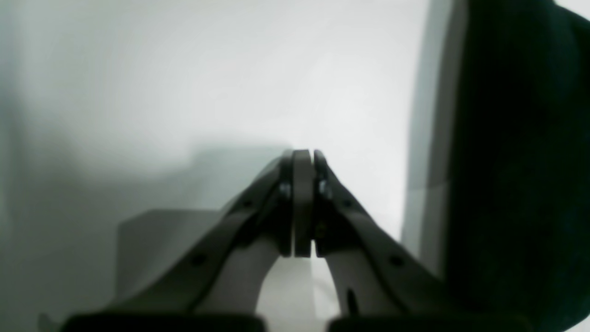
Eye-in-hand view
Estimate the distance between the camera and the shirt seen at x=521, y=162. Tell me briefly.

Looks like 13.2 centimeters.

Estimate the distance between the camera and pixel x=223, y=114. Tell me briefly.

Looks like 12.1 centimeters.

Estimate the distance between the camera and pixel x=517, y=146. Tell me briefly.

Looks like 13.1 centimeters.

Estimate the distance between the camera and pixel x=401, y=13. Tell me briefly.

Looks like 12.7 centimeters.

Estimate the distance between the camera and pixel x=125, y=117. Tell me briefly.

Looks like 11.5 centimeters.

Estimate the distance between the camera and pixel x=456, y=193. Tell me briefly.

Looks like 13.5 centimeters.

